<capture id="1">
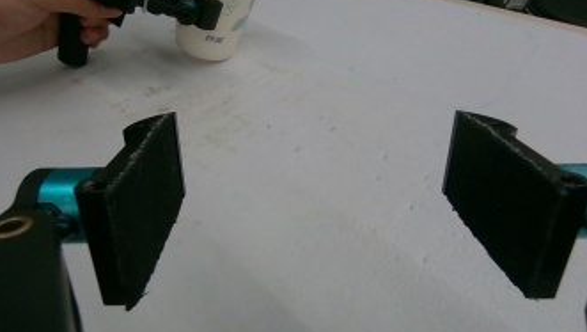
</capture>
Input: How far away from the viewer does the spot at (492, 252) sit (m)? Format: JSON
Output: {"value_m": 0.095}
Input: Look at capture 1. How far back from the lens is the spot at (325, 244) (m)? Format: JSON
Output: {"value_m": 0.198}
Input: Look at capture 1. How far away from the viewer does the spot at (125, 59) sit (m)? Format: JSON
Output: {"value_m": 0.345}
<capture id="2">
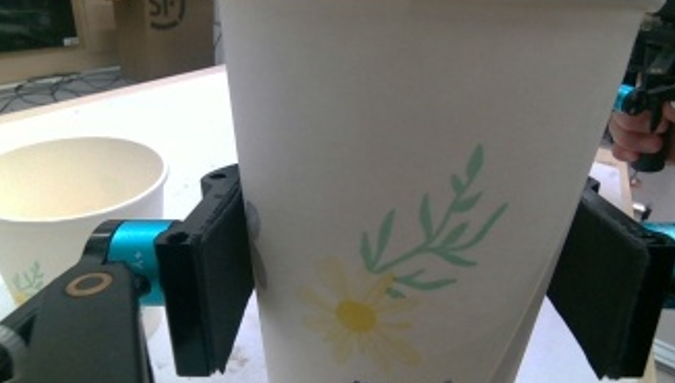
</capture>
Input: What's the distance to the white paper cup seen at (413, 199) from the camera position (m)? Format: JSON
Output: {"value_m": 0.061}
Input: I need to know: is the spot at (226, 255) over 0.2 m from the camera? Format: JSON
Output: {"value": false}
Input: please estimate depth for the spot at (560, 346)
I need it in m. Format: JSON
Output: {"value_m": 0.231}
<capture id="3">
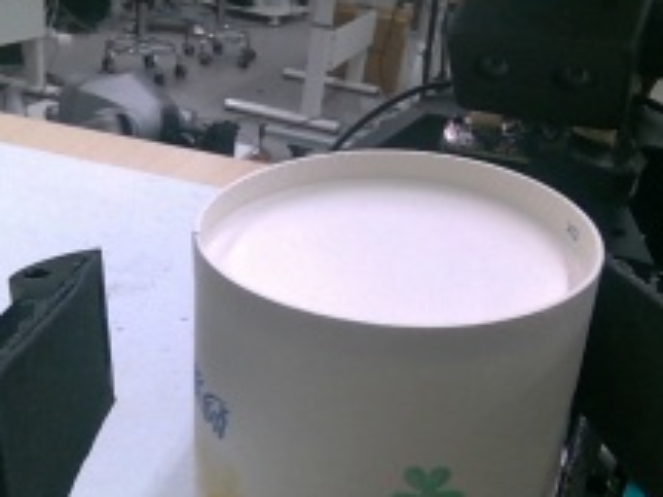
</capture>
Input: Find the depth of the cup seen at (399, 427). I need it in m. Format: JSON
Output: {"value_m": 0.072}
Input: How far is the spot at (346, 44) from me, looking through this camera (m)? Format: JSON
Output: {"value_m": 2.882}
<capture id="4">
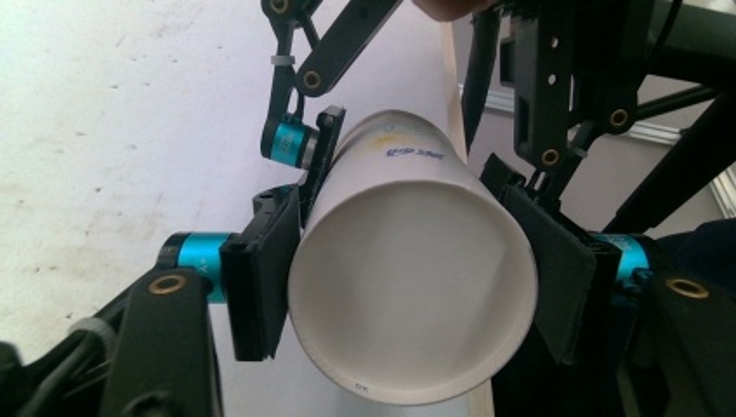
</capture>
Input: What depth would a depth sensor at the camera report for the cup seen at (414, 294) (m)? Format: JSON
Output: {"value_m": 0.082}
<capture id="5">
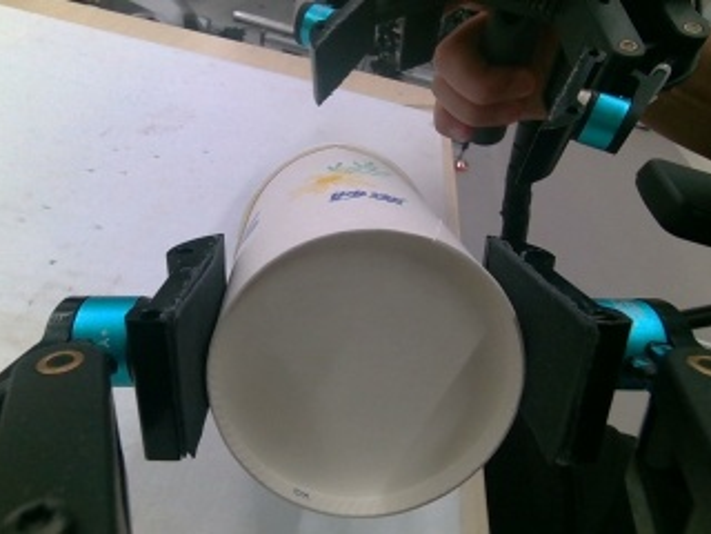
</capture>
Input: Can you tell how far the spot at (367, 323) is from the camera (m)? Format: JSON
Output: {"value_m": 0.079}
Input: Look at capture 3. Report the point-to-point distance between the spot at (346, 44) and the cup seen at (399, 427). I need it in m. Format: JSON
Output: {"value_m": 2.942}
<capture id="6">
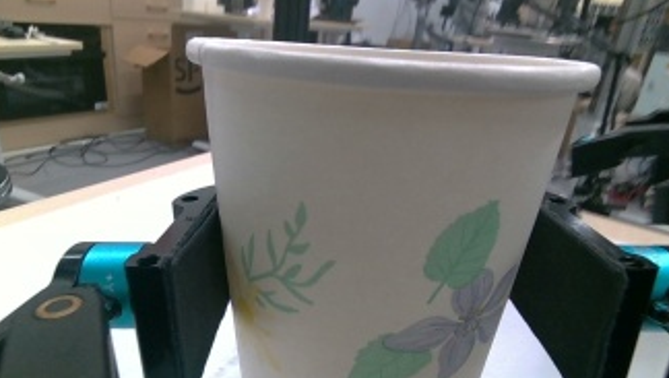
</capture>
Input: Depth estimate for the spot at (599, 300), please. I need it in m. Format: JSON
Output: {"value_m": 0.073}
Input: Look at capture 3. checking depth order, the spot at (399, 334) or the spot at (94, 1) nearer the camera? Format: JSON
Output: {"value": "spot at (399, 334)"}
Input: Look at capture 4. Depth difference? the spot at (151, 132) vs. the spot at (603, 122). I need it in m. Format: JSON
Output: {"value_m": 0.109}
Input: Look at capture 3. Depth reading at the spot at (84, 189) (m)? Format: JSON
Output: {"value_m": 0.459}
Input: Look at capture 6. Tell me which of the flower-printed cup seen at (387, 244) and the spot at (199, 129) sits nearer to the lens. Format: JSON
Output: {"value": "flower-printed cup seen at (387, 244)"}
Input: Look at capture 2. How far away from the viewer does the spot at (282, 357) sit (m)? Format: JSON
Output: {"value_m": 0.087}
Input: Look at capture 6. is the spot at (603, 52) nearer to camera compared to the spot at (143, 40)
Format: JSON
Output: {"value": true}
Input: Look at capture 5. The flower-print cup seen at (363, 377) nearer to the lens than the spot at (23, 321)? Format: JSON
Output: {"value": true}
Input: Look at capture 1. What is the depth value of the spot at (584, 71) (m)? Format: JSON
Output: {"value_m": 0.320}
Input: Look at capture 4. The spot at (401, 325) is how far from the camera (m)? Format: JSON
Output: {"value_m": 0.084}
